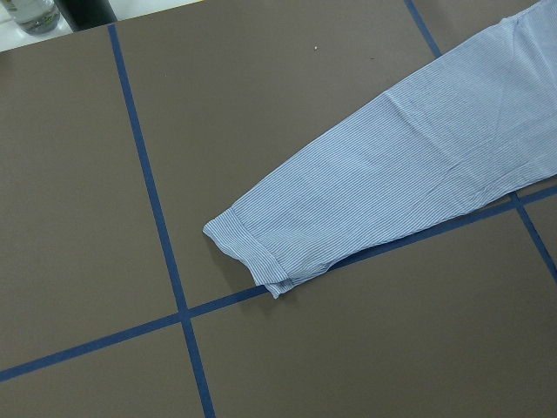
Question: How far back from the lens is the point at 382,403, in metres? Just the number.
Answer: 0.404

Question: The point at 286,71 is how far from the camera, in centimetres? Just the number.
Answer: 52.2

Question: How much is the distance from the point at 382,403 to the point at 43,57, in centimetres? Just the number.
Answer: 57.9

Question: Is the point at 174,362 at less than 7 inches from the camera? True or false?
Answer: False.

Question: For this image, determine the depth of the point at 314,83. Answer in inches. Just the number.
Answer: 20.4

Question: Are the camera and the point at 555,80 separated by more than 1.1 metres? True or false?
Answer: False.

